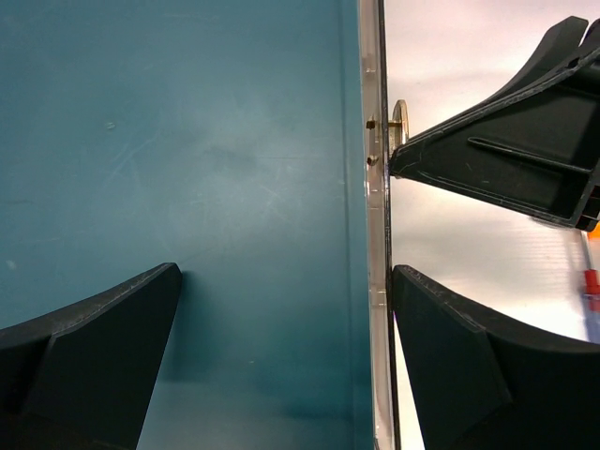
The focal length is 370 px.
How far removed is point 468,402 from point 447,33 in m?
0.422

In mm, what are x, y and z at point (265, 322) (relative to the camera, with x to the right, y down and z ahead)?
(-14, 42, 166)

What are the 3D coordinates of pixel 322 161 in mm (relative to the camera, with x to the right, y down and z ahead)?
(12, -32, 171)

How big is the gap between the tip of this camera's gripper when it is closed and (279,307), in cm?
2.4

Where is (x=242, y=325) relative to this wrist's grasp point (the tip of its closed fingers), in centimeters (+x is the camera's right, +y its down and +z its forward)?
(-1.9, 2.6, 1.8)

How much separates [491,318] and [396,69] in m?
0.368

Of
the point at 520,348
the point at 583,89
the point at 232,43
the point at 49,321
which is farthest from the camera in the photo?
the point at 232,43

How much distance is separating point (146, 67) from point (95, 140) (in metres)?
0.046

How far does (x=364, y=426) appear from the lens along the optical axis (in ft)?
0.508

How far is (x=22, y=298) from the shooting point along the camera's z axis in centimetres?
17.5

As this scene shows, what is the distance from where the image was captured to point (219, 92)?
0.180 m

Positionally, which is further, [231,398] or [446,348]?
[231,398]

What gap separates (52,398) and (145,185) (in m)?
0.122

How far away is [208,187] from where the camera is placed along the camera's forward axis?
0.576 feet

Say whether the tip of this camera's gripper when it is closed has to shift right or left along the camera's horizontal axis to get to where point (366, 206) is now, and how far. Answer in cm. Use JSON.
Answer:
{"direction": "right", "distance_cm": 3.7}

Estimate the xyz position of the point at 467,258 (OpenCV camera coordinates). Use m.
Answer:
(0.170, 0.027, 0.363)

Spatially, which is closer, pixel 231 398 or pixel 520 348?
pixel 520 348

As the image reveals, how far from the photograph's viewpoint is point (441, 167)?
0.555 feet

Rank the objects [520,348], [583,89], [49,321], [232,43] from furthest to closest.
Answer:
[232,43] → [583,89] → [49,321] → [520,348]

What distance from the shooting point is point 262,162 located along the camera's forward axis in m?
0.174

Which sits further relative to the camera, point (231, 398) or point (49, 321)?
point (231, 398)

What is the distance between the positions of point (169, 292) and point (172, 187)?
0.060 metres

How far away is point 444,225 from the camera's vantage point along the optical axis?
1.211 ft

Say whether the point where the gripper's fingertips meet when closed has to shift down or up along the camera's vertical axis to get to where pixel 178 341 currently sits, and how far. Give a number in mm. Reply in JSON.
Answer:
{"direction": "down", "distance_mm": 34}

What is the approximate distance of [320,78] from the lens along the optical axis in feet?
0.572

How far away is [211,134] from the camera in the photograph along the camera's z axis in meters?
0.178

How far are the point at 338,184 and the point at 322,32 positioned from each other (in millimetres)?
75
